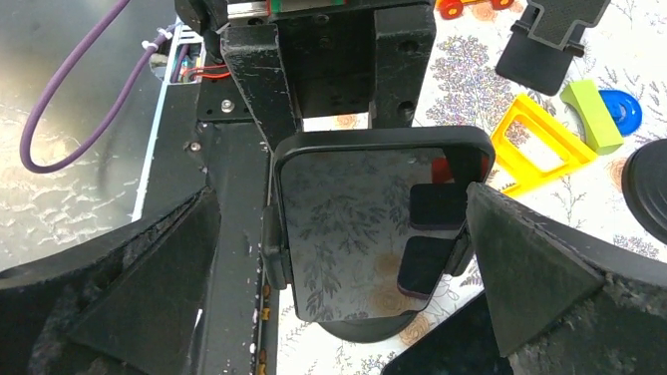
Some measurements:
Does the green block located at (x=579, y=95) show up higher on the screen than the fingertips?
Yes.

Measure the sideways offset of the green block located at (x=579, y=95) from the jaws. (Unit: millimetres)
The left-right offset of the green block located at (x=579, y=95) with respect to the end effector is 236 millimetres right.

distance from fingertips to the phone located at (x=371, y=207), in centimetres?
The phone located at (x=371, y=207) lies roughly 1.1 centimetres from the fingertips.

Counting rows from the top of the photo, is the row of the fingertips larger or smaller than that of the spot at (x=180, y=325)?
The row number is smaller for the fingertips.

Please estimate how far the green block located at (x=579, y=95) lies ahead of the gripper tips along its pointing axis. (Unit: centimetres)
For the fingertips to be even with the green block located at (x=579, y=95), the arm must advance 22.9 centimetres.

